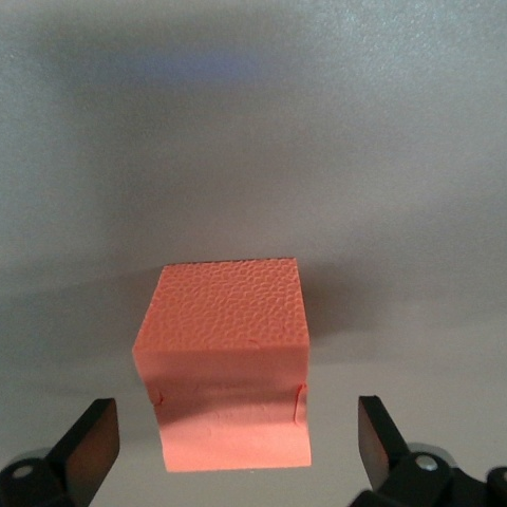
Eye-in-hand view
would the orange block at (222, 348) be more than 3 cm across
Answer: Yes
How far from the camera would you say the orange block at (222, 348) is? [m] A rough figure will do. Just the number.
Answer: 0.14
